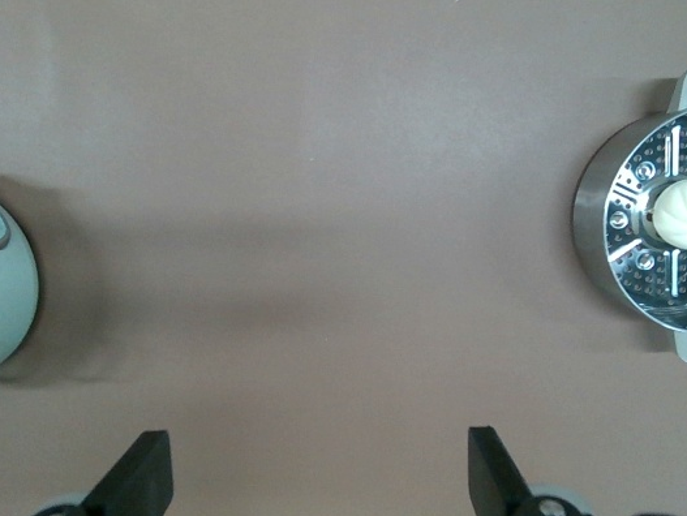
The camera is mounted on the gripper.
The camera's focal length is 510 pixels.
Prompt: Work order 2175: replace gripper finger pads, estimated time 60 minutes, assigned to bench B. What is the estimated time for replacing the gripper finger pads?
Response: 60 minutes

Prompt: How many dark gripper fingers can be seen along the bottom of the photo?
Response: Two gripper fingers.

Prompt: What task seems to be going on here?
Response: A gripper seems to be held open above a table, perhaps about to handle one of the objects at the sides.

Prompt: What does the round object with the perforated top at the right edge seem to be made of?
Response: It seems to be made mostly of shiny metal, with a pale knob-like piece in the middle.

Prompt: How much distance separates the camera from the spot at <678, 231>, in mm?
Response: 538 mm

